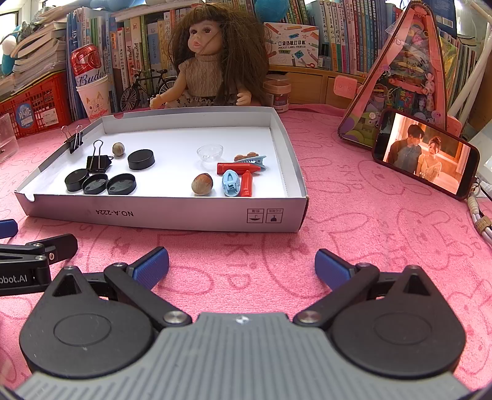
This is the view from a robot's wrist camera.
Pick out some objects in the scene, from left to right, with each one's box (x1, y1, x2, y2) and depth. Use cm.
1. black binder clip: [61, 125, 83, 154], 26.4 cm
2. black round cap: [65, 169, 89, 192], 21.2 cm
3. white paper cup: [77, 75, 111, 122], 38.1 cm
4. black round cap: [82, 173, 108, 194], 22.3 cm
5. black binder clip: [86, 139, 113, 173], 24.0 cm
6. black round cap: [106, 173, 136, 195], 22.3 cm
7. black round cap: [127, 149, 155, 170], 24.9 cm
8. doll with brown hair: [150, 3, 269, 109], 34.0 cm
9. clear plastic bowl: [197, 144, 223, 163], 27.7 cm
10. blue hair clip: [222, 170, 240, 197], 21.5 cm
11. blue hair clip: [235, 156, 266, 171], 24.9 cm

